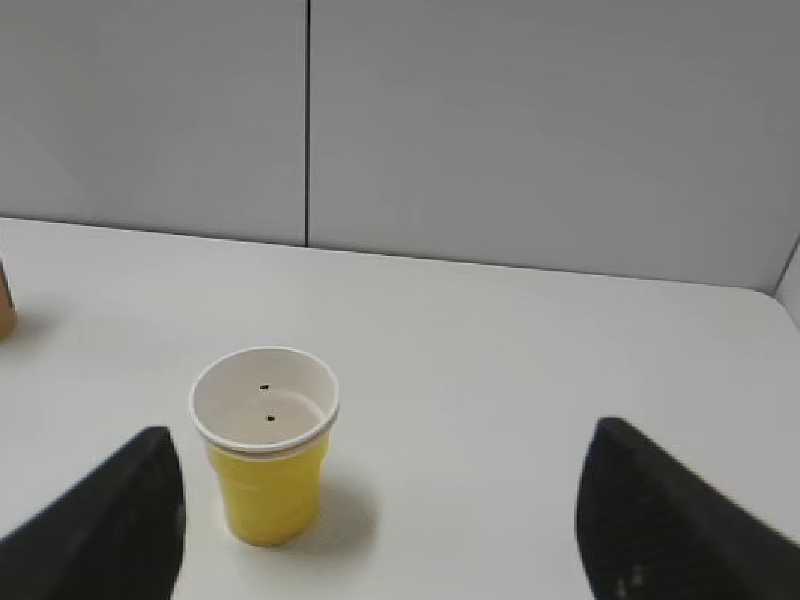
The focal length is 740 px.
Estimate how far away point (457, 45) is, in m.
0.515
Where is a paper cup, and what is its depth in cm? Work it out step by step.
Pixel: (265, 400)
Opposite edges: (247, 349), (306, 525)
Size in the image = sqrt((306 - 247)^2 + (525 - 349)^2) = 186 px
Physical size: about 9.6 cm
Distance from the camera = focal length * physical size / size in the image = 740 * 9.6 / 186 = 38.2 cm
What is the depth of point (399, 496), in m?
0.410
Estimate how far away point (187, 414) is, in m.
0.453
